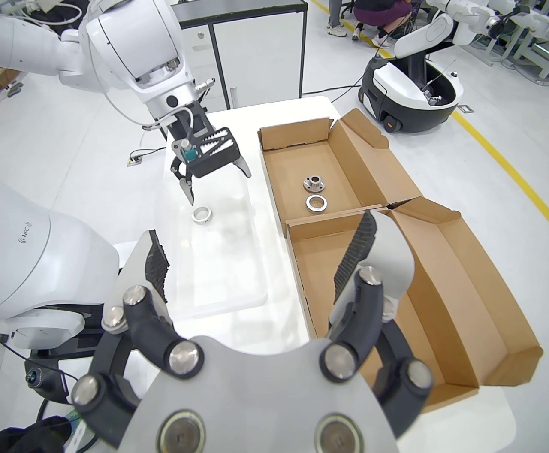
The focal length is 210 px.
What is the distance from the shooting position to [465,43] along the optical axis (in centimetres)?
109.1

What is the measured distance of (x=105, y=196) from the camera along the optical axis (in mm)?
1472

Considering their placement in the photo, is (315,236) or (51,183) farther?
(51,183)

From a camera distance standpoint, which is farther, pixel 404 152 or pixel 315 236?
pixel 404 152

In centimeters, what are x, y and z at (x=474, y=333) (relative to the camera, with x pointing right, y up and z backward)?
(34.8, -18.9, -30.8)

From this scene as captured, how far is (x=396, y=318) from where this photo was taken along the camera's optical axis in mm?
364

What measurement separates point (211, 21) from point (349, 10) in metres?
3.500

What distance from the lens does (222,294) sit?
415 millimetres

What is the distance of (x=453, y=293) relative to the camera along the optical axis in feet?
1.142

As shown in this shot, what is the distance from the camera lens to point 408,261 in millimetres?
76

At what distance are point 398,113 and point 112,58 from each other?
71.11 inches

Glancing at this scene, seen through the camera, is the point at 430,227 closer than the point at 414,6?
Yes

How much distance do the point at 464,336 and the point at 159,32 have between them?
0.598 metres

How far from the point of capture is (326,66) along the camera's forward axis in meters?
2.258

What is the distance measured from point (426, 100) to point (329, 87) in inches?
38.52

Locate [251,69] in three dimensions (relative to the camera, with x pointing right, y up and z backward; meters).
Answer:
(-0.055, 0.660, -0.899)

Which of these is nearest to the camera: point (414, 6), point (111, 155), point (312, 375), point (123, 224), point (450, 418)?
point (312, 375)

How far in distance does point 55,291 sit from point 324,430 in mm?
492

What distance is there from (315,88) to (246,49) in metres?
1.485

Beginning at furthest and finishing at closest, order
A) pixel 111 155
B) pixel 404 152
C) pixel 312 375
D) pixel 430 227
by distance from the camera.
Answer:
pixel 111 155 > pixel 404 152 > pixel 430 227 > pixel 312 375

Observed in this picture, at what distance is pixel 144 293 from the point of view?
7.9 centimetres

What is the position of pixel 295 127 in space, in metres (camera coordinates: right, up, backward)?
(0.088, 0.262, -0.589)

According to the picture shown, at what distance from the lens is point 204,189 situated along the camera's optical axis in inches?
22.07
